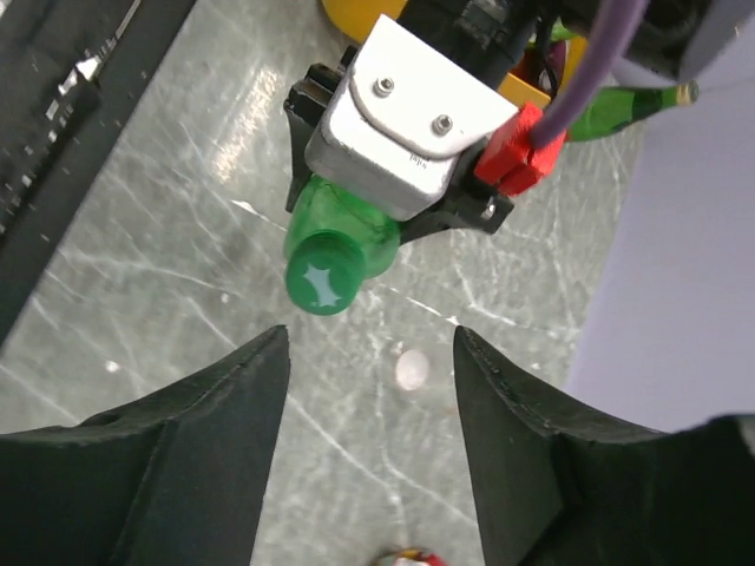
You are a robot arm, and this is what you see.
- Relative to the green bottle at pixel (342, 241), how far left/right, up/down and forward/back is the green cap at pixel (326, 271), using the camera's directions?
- 0.5 cm to the left, 1.3 cm down and 1.6 cm back
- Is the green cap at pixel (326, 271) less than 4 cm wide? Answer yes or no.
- yes
